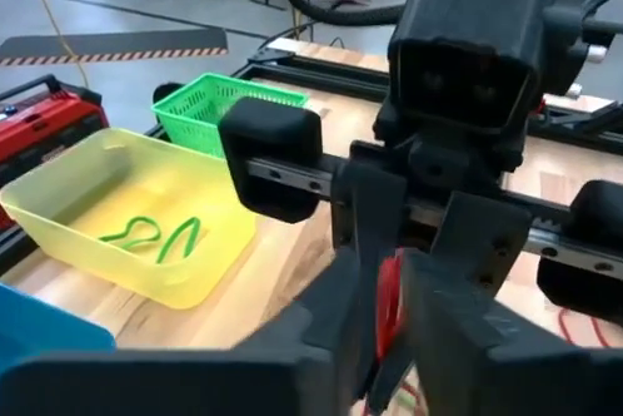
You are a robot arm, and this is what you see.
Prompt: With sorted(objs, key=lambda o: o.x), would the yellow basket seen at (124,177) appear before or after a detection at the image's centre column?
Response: before

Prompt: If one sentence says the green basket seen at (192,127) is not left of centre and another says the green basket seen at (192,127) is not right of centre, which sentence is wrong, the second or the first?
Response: the first

